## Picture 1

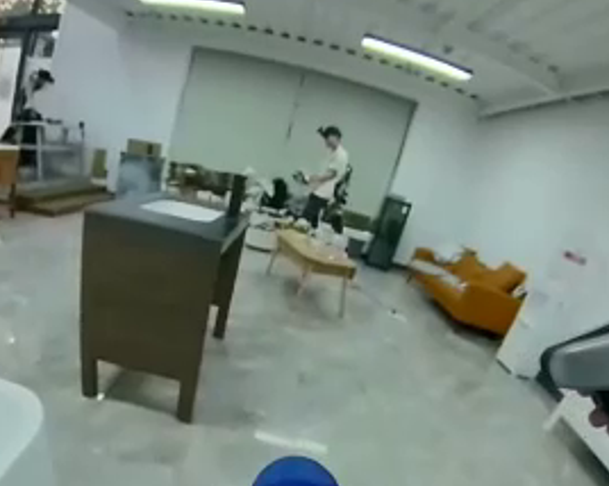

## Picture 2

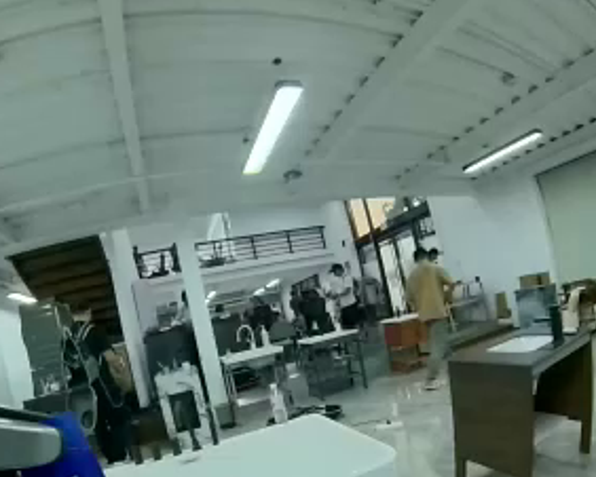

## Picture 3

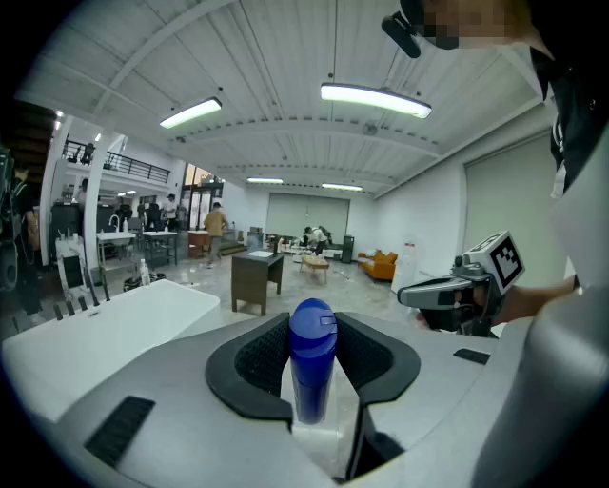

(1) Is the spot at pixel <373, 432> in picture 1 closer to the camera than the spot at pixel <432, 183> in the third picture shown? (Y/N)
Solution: Y
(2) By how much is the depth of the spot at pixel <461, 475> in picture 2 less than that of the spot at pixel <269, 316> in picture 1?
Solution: 1.04 m
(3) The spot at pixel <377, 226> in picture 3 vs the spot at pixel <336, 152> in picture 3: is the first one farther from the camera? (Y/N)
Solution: Y
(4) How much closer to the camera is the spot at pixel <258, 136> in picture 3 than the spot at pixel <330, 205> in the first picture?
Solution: 2.02 m
